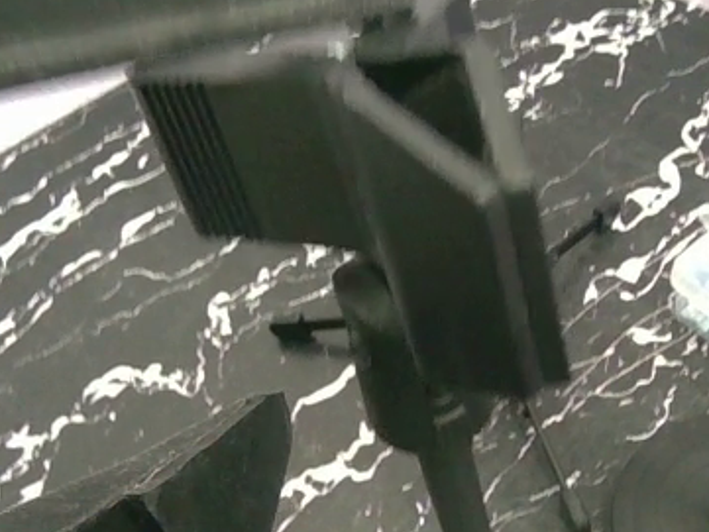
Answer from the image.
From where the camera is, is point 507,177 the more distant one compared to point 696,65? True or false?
false
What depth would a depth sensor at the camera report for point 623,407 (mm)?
around 415 mm
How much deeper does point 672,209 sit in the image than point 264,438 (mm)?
around 357 mm
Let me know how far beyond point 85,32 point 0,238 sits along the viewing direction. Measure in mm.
around 509 mm
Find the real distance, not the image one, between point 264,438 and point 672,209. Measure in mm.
around 418 mm
